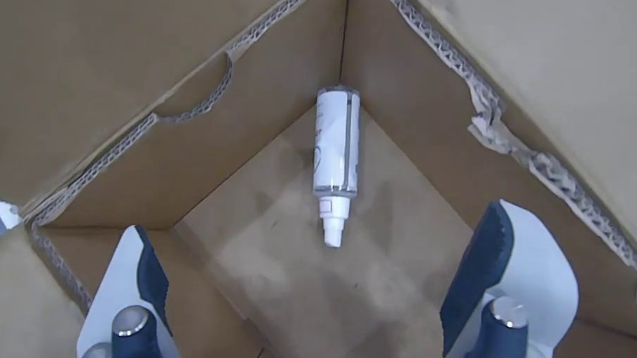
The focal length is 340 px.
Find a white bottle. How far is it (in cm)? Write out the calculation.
Pixel: (336, 159)
Edge pixels: (333, 246), (338, 86)
Size in pixels = sqrt((338 - 333)^2 + (246 - 86)^2) = 160 px
Physical size ≈ 13.5 cm
Depth = focal length * physical size / size in pixels = 340 * 13.5 / 160 = 28.7 cm
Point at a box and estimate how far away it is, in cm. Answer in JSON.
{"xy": [137, 12], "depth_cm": 14.3}
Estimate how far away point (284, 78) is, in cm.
25.3
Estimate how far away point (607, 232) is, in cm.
17.3
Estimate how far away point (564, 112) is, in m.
0.17
